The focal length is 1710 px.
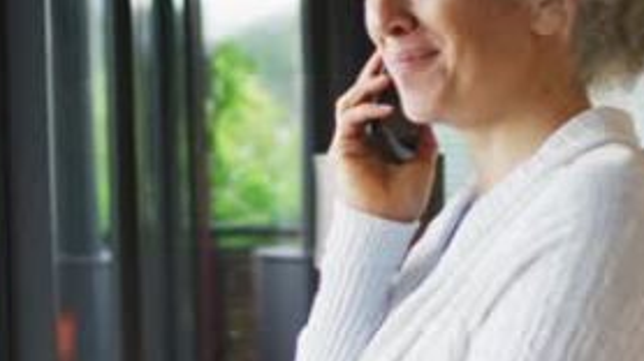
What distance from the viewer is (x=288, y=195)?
8.39m

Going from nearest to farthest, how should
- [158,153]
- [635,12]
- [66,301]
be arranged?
1. [635,12]
2. [66,301]
3. [158,153]

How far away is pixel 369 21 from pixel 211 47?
277 inches

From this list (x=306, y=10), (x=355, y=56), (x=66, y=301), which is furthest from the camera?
(x=355, y=56)

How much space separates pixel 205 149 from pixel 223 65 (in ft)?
1.58

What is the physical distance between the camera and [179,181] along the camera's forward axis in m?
6.51

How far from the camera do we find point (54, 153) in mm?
2670

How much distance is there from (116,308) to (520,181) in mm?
2276

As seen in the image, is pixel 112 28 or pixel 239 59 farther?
pixel 239 59

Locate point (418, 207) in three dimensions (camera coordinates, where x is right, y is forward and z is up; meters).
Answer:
(0.09, 1.59, -0.02)

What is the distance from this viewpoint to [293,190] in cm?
837

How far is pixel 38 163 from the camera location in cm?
252

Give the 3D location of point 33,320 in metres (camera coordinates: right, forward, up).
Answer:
(-0.43, 2.55, -0.21)

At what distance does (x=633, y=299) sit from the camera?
124 centimetres

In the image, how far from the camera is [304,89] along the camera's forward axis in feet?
22.7

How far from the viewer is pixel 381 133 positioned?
164 centimetres

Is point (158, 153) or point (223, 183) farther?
point (223, 183)

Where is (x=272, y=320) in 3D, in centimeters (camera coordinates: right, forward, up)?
(-21, 711, -58)

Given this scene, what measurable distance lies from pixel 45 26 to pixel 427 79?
1.27m

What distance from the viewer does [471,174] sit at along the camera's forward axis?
153cm

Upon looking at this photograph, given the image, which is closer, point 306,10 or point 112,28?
point 112,28

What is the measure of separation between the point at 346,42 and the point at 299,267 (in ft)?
5.42

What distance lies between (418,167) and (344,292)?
15 centimetres
